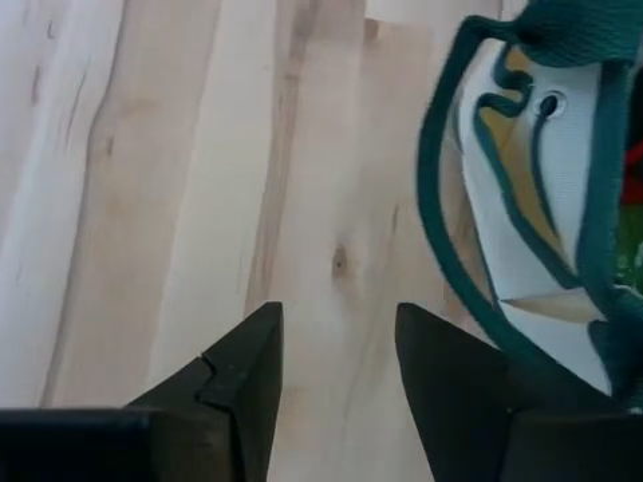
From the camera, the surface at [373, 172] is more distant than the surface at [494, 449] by 7.5 inches.
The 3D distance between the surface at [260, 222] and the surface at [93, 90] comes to 4.9 inches.
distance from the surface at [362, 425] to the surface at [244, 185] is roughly 5.7 inches
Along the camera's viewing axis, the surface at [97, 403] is 8.4 inches out.
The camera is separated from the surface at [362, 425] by 9.0 inches.
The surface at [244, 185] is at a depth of 9.6 inches.
